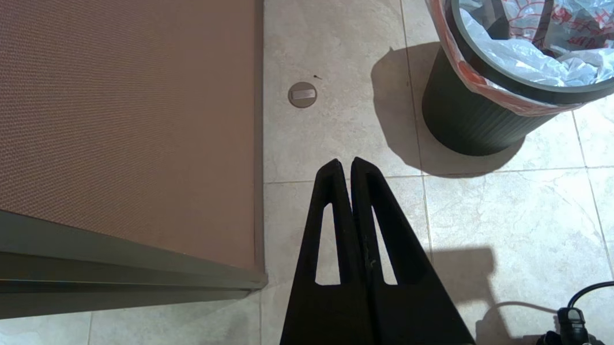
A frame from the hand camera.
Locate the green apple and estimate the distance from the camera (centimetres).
not found
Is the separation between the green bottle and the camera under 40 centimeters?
not visible
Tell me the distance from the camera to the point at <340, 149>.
roughly 72.8 centimeters
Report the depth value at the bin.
roughly 57.3 centimeters
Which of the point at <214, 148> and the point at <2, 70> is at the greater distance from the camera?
the point at <214, 148>
